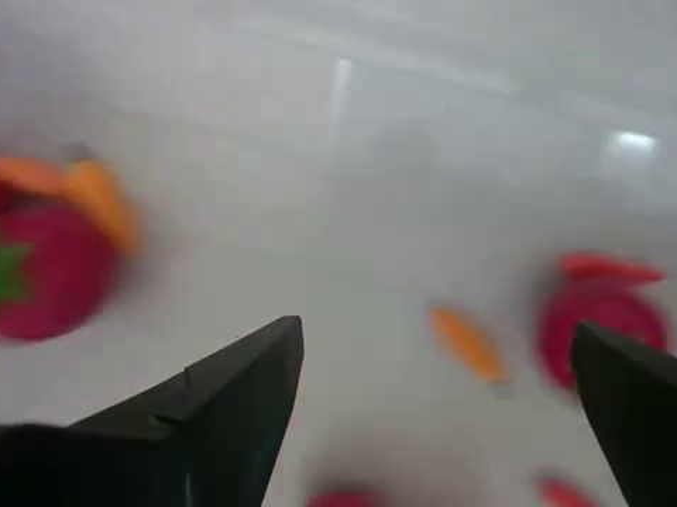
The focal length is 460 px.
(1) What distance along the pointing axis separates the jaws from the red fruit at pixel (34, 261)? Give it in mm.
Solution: About 95 millimeters, forward only.
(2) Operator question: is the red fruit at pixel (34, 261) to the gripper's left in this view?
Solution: Yes
